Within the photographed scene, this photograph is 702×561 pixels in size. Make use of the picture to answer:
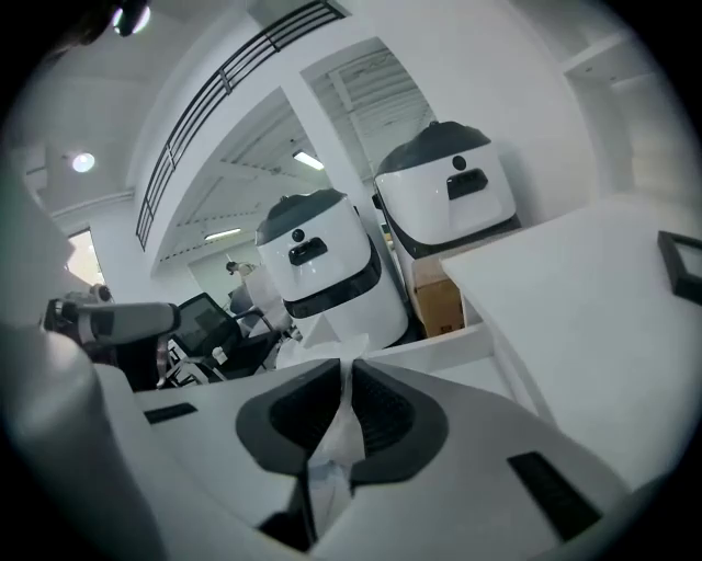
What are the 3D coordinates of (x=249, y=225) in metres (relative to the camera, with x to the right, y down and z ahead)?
(-3.485, -1.816, 5.094)

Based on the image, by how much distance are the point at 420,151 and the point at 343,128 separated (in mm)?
3071

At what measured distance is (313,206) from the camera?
650 millimetres

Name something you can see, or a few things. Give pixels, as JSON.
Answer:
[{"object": "tissue", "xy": [327, 443]}]

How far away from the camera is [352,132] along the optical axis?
2.682m

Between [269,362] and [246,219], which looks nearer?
[269,362]

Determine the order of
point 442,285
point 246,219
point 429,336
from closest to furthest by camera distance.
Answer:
point 442,285 → point 429,336 → point 246,219

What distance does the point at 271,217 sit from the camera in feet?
2.187

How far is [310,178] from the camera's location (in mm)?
4385

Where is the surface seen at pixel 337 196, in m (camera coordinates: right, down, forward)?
(-0.056, -0.360, 0.692)

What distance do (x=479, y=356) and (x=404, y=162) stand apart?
628 mm

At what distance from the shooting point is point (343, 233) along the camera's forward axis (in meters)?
0.689

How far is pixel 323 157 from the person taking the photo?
1.200 metres

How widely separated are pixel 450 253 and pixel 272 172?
3.762 metres

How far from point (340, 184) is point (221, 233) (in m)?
4.867

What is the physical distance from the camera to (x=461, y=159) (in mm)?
438

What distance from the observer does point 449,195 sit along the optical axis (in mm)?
493

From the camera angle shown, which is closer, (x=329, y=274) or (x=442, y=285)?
(x=442, y=285)
